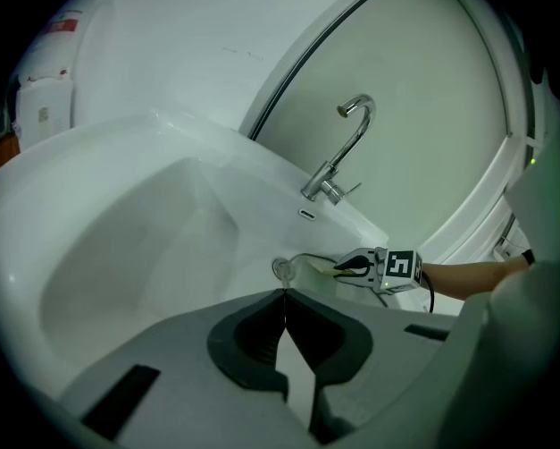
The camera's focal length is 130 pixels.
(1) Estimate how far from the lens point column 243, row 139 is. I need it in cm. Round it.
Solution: 31 cm.
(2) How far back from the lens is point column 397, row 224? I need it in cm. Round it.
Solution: 71 cm.
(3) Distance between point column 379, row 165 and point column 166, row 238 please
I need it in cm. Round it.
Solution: 77 cm.
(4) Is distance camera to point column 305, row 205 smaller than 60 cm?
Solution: Yes.
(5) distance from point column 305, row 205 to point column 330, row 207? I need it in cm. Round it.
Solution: 12 cm.
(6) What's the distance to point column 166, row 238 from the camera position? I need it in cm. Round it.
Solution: 19 cm.
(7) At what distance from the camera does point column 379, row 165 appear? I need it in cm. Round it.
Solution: 50 cm.
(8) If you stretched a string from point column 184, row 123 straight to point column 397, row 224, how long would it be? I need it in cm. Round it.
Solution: 113 cm.
